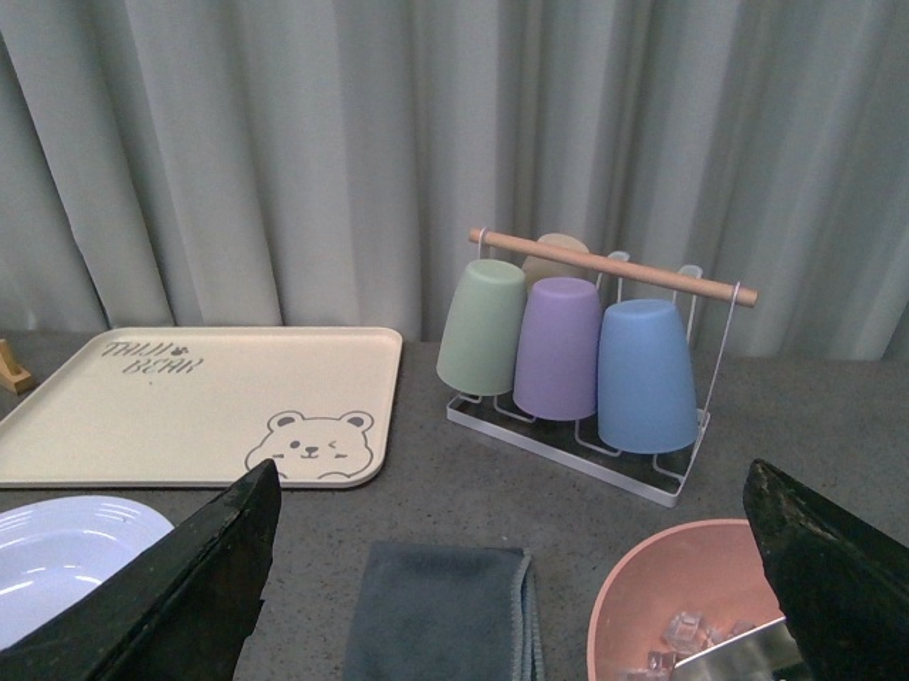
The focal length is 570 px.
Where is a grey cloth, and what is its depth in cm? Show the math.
Position in the image: (446, 613)
Opposite edges: (355, 611), (536, 611)
Apparent size = 536 - 355 = 181 px
Actual size ≈ 12.1 cm
Distance = focal length * actual size / apparent size = 570 * 12.1 / 181 = 38.1 cm
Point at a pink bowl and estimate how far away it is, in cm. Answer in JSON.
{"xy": [699, 566], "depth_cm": 33.3}
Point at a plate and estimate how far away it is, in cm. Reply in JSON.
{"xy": [64, 545], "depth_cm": 41.6}
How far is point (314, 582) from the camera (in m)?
0.409
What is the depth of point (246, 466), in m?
0.514
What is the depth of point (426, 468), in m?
0.511
